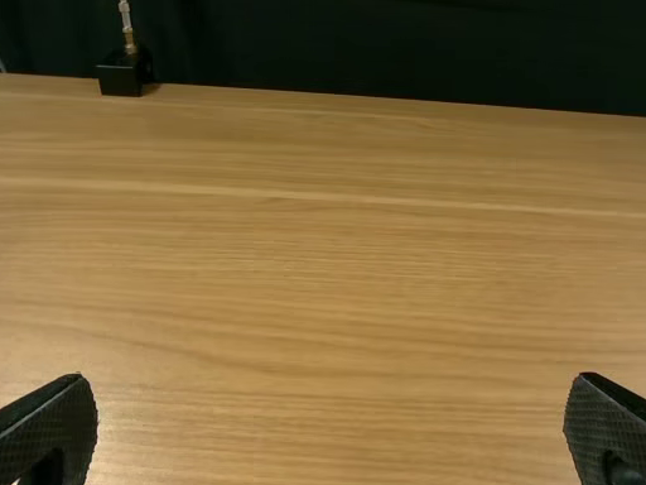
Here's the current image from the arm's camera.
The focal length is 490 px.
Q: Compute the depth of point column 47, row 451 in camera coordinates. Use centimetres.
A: about 8.2cm
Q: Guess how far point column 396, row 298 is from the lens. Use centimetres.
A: about 32.8cm
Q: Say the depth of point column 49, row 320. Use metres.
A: about 0.296m
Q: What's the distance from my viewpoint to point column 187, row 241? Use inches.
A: about 14.2in
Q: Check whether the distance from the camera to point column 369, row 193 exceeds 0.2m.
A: yes
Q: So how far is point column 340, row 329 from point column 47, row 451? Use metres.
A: about 0.230m
